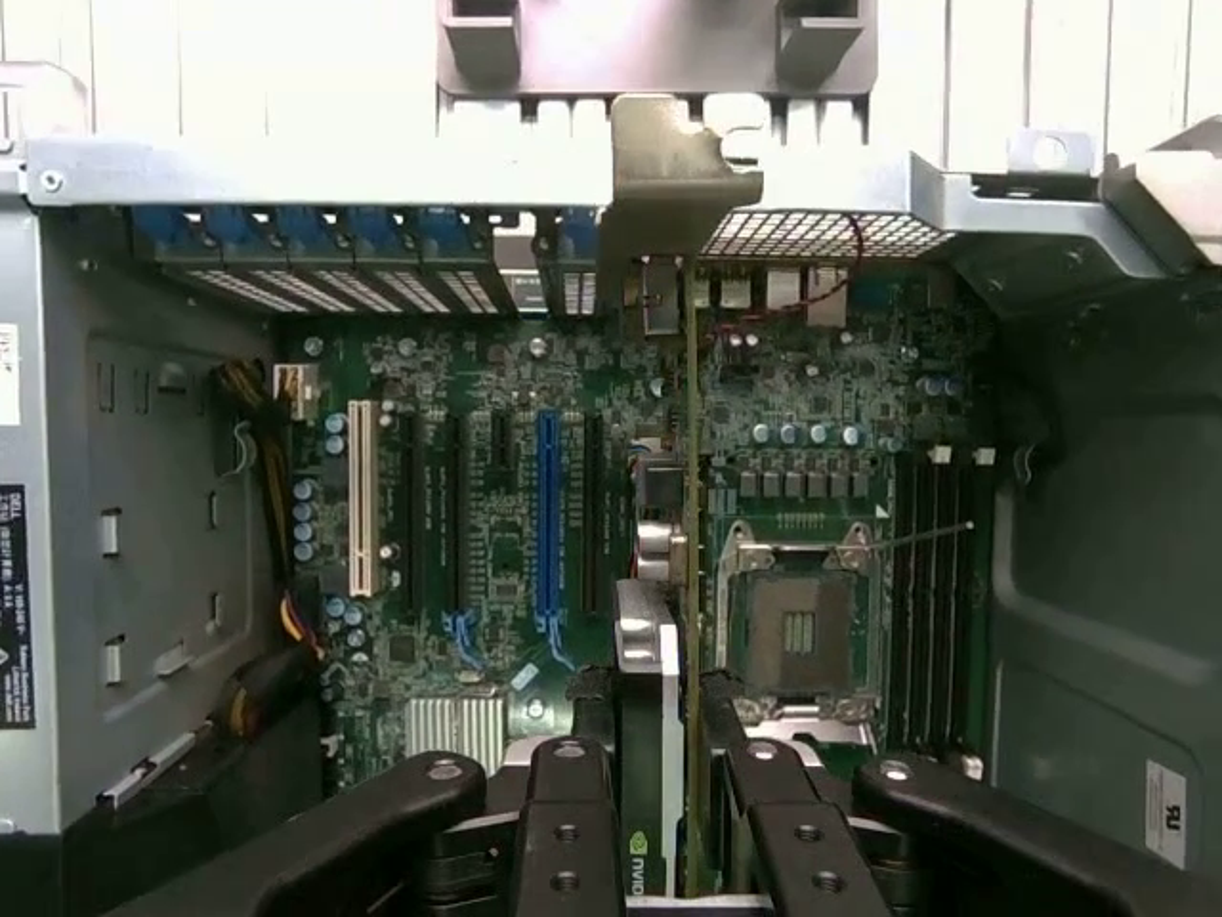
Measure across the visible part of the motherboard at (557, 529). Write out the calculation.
True size ≈ 30.6 cm
Endpoints: (294, 549), (972, 499)
Size in the image = sqrt((972 - 294)^2 + (549 - 499)^2) = 680 px
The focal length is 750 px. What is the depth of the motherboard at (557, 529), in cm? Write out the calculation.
Depth = focal length * true size / size in the image = 750 * 30.6 / 680 = 33.8 cm
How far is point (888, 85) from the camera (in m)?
0.359
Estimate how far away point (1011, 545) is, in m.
0.341
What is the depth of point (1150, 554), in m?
0.250
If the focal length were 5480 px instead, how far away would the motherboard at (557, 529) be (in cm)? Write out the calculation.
Depth = focal length * true size / size in the image = 5480 * 30.6 / 680 = 246.6 cm
